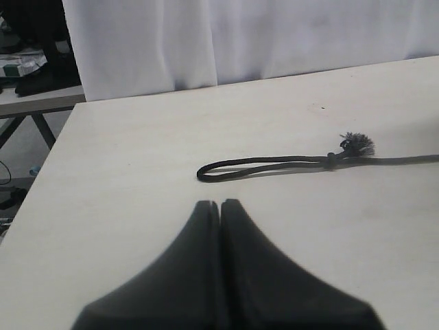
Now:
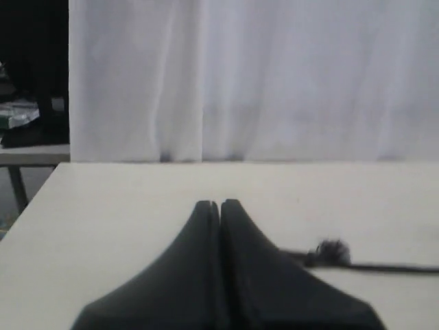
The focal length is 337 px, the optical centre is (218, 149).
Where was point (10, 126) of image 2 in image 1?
[21, 74]
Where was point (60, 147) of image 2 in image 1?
[73, 89]
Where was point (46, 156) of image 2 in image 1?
[62, 99]
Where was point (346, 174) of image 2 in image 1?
[372, 78]
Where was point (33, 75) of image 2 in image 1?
[30, 17]
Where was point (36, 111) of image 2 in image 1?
[43, 56]
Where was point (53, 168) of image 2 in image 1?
[71, 109]
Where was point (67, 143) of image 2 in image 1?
[79, 84]
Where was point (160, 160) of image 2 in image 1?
[175, 89]
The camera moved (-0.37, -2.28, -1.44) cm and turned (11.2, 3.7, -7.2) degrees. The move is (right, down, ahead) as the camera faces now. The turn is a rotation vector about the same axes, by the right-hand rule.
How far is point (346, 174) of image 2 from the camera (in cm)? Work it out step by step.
In image 1: (372, 78)
Lens distortion: small
Without the rotation = (372, 78) rotated by (-11.2, -3.7, 7.2) degrees = (347, 163)
Parallax in y = 163 − 174 = -11 px
Pixels from centre = 163 − 149 = 14 px
Depth = (focal length × move down − pixels from centre × move ahead) ÷ parallax = (337 × (-2.28) − 14 × (-1.44)) ÷ (-11) = (-768.36 − (-20.16)) ÷ (-11) = -748.2 ÷ (-11) = 68.0 cm
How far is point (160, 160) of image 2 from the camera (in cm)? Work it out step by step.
In image 1: (175, 89)
Lens distortion: small
Without the rotation = (175, 89) rotated by (-11.2, -3.7, 7.2) degrees = (157, 149)
Parallax in y = 149 − 160 = -11 px
Pixels from centre = 149 − 149 = 0 px
Depth = (focal length × move down − pixels from centre × move ahead) ÷ parallax = (337 × (-2.28) − 0 × (-1.44)) ÷ (-11) = (-768.36 − 0) ÷ (-11) = -768.36 ÷ (-11) = 69.9 cm
